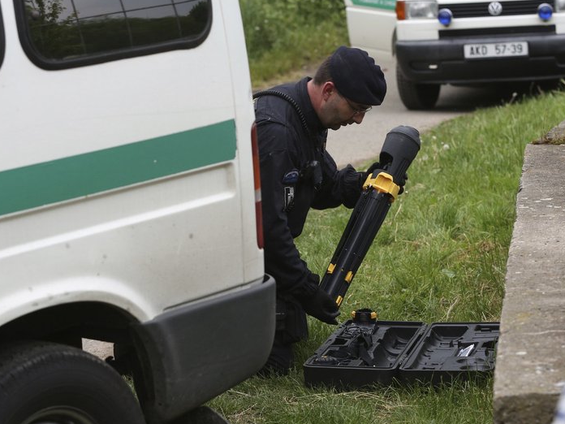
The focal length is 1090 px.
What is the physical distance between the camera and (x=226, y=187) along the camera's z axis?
3.15 metres

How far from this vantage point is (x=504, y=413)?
2.78 meters

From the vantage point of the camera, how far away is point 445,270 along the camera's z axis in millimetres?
5228

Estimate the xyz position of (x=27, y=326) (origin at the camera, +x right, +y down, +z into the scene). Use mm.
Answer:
(-701, 313, 3001)

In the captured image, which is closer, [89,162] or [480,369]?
[89,162]

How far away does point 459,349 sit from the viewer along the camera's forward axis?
14.1ft

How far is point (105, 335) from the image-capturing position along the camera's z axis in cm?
320

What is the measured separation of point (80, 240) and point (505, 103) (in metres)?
7.65

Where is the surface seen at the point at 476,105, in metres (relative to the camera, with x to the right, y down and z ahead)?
(1.86, -1.02, 10.38)

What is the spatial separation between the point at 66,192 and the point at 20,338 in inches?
18.1

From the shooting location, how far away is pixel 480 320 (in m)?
4.72

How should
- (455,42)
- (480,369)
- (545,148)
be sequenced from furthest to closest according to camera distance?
1. (455,42)
2. (545,148)
3. (480,369)

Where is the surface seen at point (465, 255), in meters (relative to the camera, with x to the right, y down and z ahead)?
(0.93, 0.22, 5.48)

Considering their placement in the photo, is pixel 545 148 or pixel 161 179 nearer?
pixel 161 179

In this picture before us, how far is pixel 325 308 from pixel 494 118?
4418 millimetres

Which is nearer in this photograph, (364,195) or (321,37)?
(364,195)

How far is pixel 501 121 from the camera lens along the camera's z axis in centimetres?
807

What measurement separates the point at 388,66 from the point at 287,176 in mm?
9238

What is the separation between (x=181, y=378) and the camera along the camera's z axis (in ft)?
10.1

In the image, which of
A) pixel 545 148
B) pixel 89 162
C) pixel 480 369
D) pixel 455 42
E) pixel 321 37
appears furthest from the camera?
pixel 321 37

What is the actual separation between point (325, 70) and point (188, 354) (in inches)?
64.7

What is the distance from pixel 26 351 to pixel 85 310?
25 cm

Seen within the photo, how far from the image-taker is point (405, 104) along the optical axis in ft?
34.2
